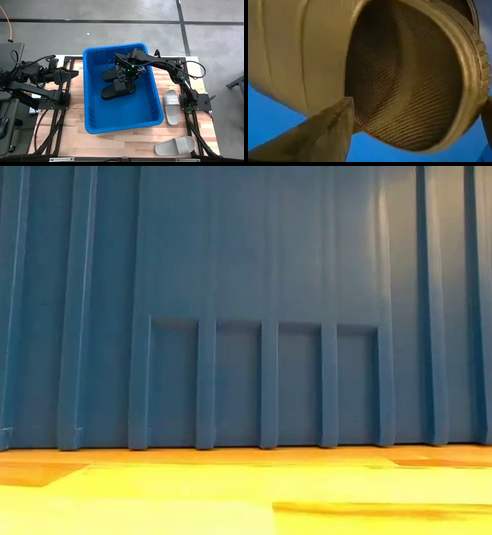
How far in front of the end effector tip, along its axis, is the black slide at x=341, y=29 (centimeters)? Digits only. 3.0
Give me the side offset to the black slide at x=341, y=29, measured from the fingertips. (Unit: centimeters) left by 4.0
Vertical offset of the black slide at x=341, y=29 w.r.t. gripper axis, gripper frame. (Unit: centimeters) up by 3.0
